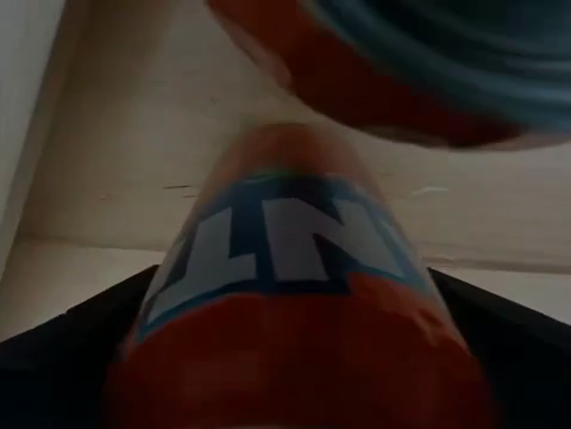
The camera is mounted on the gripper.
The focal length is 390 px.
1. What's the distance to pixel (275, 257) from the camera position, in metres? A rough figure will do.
approximately 0.07 m
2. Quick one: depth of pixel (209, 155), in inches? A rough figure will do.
approximately 6 in
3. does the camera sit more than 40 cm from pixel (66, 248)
nope
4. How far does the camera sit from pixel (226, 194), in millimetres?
approximately 94 mm
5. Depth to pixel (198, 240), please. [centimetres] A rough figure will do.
approximately 8 cm
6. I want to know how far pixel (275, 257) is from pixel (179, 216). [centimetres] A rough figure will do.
approximately 10 cm
